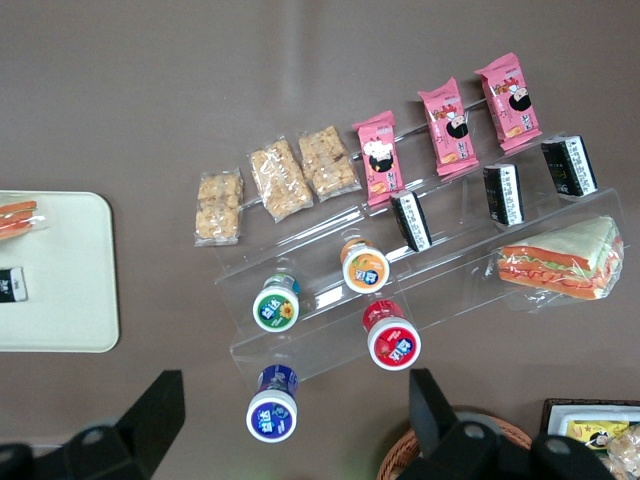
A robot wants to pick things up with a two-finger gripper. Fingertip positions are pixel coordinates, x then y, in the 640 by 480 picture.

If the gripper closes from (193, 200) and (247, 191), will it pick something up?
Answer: Yes

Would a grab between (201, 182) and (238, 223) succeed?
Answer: No

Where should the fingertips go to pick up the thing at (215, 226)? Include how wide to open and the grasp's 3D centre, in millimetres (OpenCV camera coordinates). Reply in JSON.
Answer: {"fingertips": [[192, 208], [248, 207]], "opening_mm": 86, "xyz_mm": [-158, -50, 586]}

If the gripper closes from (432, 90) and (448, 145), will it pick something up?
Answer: No

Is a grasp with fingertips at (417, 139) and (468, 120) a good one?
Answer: Yes

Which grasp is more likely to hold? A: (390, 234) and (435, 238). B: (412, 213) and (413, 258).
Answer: A

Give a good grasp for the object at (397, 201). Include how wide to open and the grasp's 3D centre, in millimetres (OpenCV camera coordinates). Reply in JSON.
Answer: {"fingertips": [[390, 227], [428, 214]], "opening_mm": 51, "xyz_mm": [111, -26, 503]}

